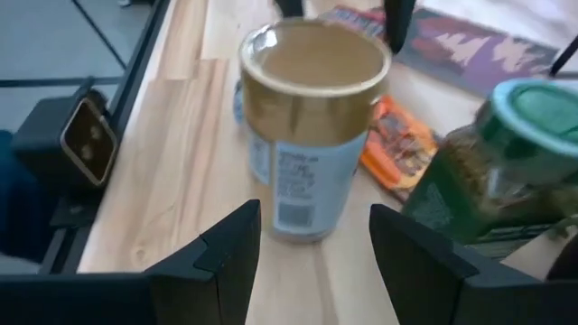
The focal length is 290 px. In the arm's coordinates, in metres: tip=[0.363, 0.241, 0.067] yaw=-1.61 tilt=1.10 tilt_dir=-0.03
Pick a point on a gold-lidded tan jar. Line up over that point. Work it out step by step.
Gold-lidded tan jar: pixel (307, 127)
Where the gripper would land: (312, 284)
Gap right in the image ≈ -0.004 m
Gap up in the image ≈ 0.020 m
Image right, in the arm's axes = (cos(yaw), sin(yaw)) = (cos(-1.61), sin(-1.61)) = (-0.039, -0.999)
Image up, in the arm's axes = (-sin(yaw), cos(yaw)) = (0.999, -0.039)
Move = gap right · image right + gap up · image up = -0.004 · (-0.039, -0.999) + 0.020 · (0.999, -0.039) = (0.020, 0.003) m
New position = tip + move = (0.363, 0.241) + (0.020, 0.003) = (0.383, 0.244) m
Distance to move = √(0.020² + 0.003²) = 0.02022 m
Lined up to begin with (within 0.02 m)? 0.02022 ≥ 0.02, so no
